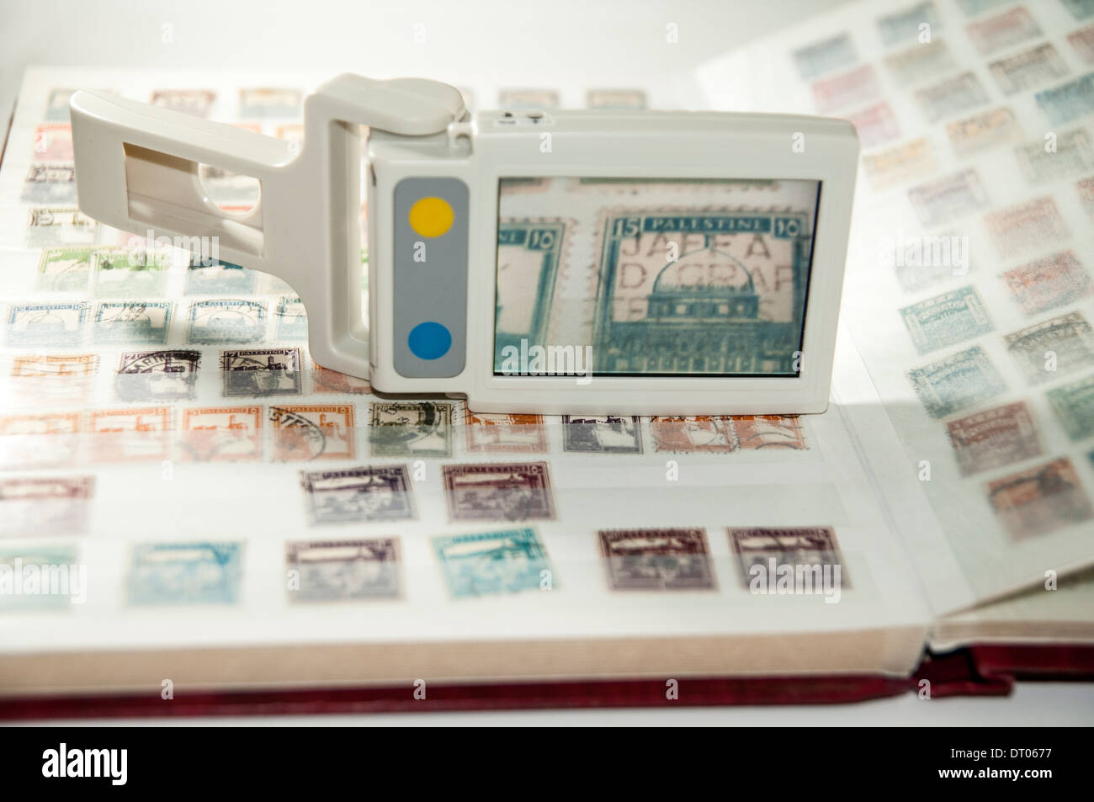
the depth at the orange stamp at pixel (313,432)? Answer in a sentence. Relative to the camera, the orange stamp at pixel (313,432) sits at a depth of 52.9 centimeters.
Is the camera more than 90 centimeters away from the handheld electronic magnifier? Nope.
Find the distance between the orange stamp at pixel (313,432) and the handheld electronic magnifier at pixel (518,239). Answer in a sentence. From the orange stamp at pixel (313,432) to the handheld electronic magnifier at pixel (518,239) it is 7.3 centimeters.
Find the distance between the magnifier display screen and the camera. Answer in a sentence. Looking through the camera, the magnifier display screen is about 52.2 centimeters away.
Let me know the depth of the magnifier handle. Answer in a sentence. Along the camera's viewing axis, the magnifier handle is 54.7 centimeters out.
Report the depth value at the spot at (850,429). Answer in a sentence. Seen from the camera, the spot at (850,429) lies at a depth of 54.2 centimeters.
